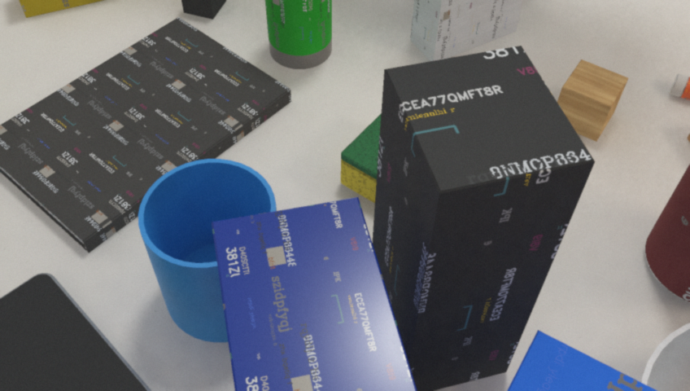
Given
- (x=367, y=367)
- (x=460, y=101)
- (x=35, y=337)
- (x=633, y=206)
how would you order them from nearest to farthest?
(x=367, y=367) → (x=460, y=101) → (x=35, y=337) → (x=633, y=206)

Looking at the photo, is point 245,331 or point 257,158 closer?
point 245,331

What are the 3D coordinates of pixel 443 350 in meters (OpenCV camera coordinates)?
(0.054, 0.085, 0.401)

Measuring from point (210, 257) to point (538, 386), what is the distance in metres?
0.259

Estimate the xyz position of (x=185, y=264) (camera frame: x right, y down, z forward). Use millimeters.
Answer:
(-87, 37, 395)

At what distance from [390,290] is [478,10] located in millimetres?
298

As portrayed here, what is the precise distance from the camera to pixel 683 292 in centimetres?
47.5

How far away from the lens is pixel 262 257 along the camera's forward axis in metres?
0.298

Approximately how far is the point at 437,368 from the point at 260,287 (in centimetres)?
16.6

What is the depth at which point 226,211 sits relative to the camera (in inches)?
18.84

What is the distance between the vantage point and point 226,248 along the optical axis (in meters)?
0.301

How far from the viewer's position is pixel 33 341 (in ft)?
1.480

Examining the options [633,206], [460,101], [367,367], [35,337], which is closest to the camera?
[367,367]

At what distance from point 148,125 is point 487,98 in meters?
0.323

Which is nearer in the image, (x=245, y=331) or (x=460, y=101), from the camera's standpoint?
(x=245, y=331)

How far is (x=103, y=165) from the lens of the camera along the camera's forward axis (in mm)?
534

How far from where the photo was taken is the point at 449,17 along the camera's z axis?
0.595 m

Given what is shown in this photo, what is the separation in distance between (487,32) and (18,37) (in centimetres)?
41.3

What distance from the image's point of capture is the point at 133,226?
1.697ft

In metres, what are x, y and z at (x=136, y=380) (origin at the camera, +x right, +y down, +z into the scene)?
(-0.125, 0.110, 0.436)

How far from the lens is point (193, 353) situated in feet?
1.497

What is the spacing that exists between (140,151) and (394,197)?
0.842 feet
